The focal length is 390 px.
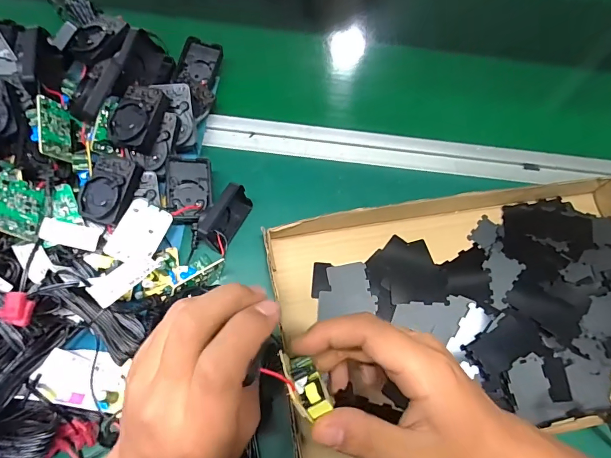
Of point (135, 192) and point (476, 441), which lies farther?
point (135, 192)

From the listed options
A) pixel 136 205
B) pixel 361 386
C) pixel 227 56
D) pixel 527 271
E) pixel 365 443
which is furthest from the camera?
pixel 227 56

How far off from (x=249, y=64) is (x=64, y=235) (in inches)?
15.40

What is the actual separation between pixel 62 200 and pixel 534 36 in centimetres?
84.6

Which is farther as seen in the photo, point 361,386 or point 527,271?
point 527,271

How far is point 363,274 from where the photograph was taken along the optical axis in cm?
35.5

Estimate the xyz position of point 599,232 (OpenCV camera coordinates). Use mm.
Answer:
(281, 4, 369)

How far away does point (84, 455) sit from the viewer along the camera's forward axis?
0.30 meters

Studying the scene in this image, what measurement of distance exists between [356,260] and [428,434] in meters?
0.17

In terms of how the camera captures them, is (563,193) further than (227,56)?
No

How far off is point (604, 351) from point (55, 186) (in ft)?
1.64

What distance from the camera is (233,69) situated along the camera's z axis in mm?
593

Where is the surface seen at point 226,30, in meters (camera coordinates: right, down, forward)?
(-0.114, -0.288, 0.559)

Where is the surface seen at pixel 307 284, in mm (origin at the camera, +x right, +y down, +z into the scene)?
(2, 51, 354)

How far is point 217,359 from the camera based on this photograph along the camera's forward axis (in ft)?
0.55

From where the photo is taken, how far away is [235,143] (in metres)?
0.41

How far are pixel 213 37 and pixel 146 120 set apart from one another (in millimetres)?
288

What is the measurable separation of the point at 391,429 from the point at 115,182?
0.916 feet

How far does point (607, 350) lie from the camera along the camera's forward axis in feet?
1.11

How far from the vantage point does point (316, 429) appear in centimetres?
20.5

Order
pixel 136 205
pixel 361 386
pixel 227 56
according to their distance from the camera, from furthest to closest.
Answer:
pixel 227 56 > pixel 136 205 > pixel 361 386

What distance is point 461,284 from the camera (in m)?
0.35

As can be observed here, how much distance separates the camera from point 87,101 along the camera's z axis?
0.34 metres
